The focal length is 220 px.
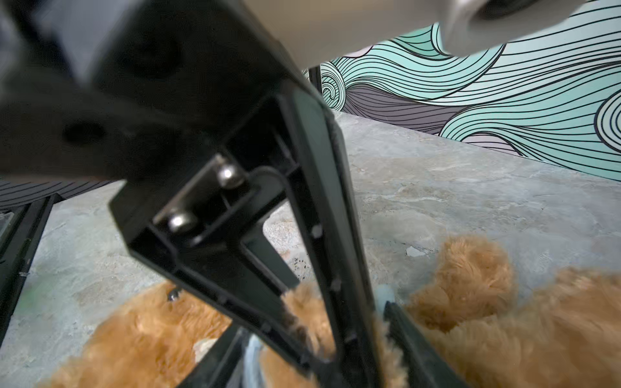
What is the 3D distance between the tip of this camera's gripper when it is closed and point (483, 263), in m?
0.150

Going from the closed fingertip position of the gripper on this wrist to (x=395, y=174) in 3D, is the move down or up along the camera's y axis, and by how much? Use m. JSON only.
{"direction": "up", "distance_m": 0.078}

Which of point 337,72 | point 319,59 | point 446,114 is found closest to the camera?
point 319,59

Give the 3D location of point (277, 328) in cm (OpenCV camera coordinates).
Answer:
(-1.2, 3.7, 6.3)

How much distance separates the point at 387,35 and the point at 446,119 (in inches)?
21.02

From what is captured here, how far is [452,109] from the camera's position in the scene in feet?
1.622

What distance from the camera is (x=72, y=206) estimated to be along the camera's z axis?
16.96 inches

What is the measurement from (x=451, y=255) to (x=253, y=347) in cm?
16.4

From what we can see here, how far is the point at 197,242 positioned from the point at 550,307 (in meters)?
0.168

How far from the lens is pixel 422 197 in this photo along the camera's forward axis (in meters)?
0.341

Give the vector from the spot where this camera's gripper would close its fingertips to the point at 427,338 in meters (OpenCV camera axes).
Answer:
(0.059, 0.023, 0.022)

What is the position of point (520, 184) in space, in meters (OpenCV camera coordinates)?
(0.311, -0.008, 0.338)

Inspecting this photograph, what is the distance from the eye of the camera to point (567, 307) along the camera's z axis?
110mm

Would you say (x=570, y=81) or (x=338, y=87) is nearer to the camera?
(x=570, y=81)

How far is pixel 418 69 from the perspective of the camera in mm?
520

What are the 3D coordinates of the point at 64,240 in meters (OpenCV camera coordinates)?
(-0.412, 0.076, 0.353)

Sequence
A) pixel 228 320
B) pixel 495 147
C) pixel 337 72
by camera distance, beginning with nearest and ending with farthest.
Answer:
pixel 228 320 < pixel 495 147 < pixel 337 72

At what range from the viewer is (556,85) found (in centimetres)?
36.4

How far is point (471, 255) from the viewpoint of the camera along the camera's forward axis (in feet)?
0.574

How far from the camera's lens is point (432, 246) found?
0.267 meters

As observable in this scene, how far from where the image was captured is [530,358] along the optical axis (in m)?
0.097

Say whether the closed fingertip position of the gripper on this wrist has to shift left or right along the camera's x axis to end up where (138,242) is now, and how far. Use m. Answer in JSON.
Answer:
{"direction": "left", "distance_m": 0.048}

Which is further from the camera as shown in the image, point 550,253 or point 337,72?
point 337,72

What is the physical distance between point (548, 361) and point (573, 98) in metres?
0.458

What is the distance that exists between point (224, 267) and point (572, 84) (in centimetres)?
55.1

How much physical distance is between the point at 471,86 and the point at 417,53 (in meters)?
0.141

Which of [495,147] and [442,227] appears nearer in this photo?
[442,227]
